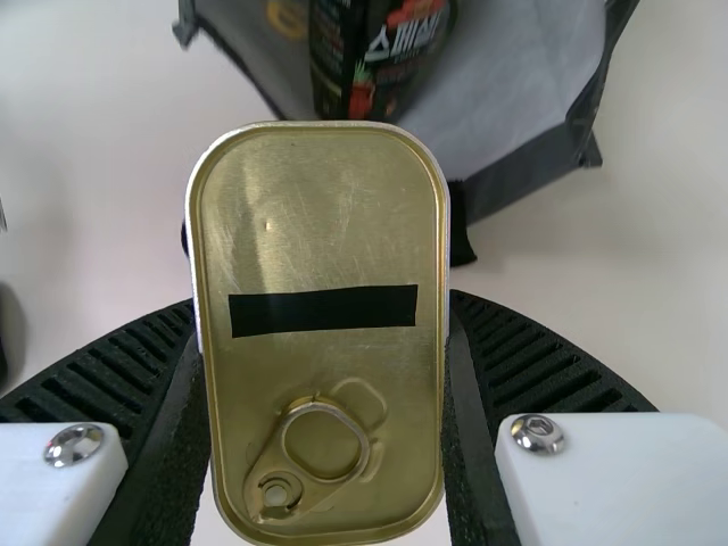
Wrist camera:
> In this picture, how far from the camera is the spot at pixel (298, 178) in cm? Digits only.
9.5
> From where the camera stands, is the spot at pixel (77, 168) or the spot at pixel (399, 85) closer?
spot at pixel (399, 85)
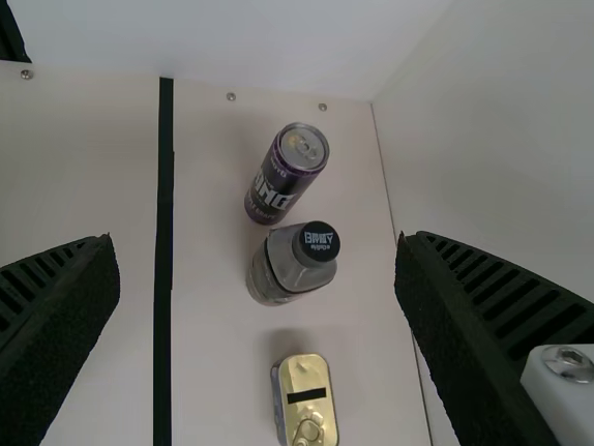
> In this picture, how far from the camera is the spot at pixel (532, 394) in cm? Digits only.
6.2
> From where the camera stands, is the spot at pixel (303, 80) or the spot at pixel (110, 4) closer?
spot at pixel (110, 4)
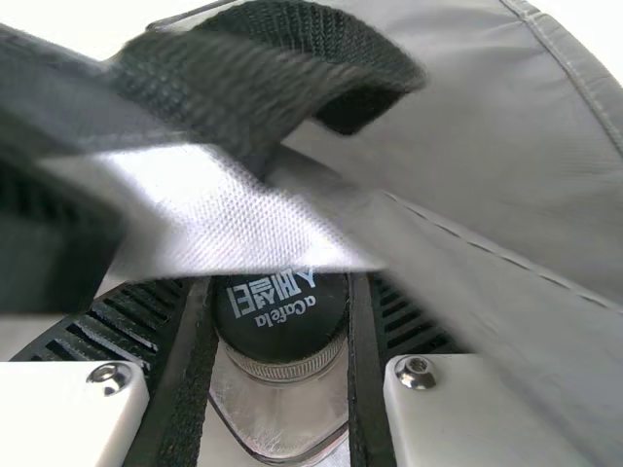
> In this picture, how far from the camera is the spot at pixel (165, 249) in cm? Digits only.
8.5
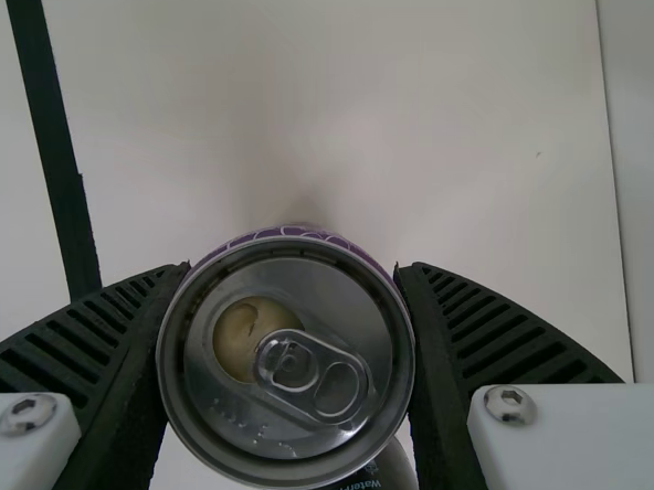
> In this picture, how far from the camera is the spot at pixel (462, 189) in cm? Digits only.
24.5
